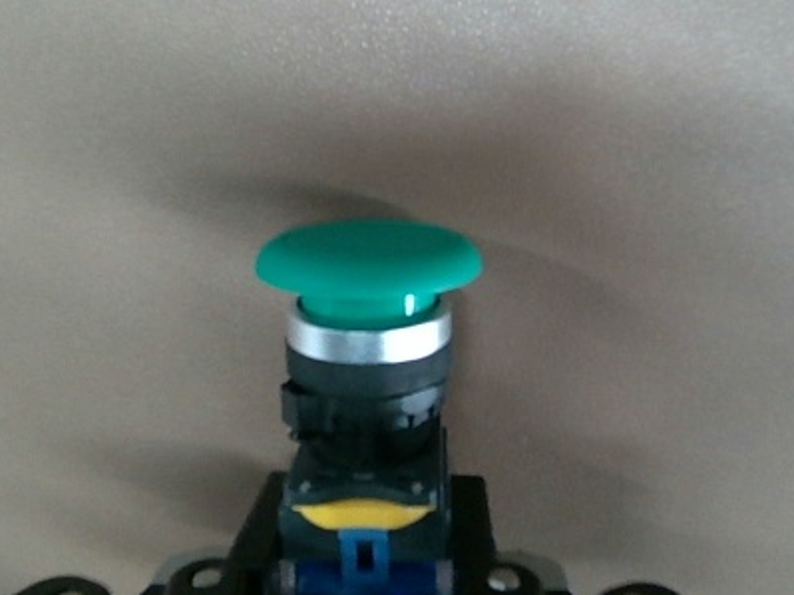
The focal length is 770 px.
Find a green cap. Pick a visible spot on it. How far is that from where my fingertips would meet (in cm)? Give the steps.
Where the fingertips would meet: pixel (380, 524), depth ≈ 16.4 cm
Green cap: pixel (367, 261), depth ≈ 12.3 cm
Forward = object depth − fingertip depth = 12.3 − 16.4 = -4.1 cm
Right of the fingertips ≈ 0.1 cm
Down from the fingertips ≈ -5.7 cm
Distance = √(forward² + right² + down²) = √((-4.1)² + 0.1² + (-5.7)²) = 7.0 cm
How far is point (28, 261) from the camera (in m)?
0.161
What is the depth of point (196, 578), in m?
0.118
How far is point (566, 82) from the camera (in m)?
0.144
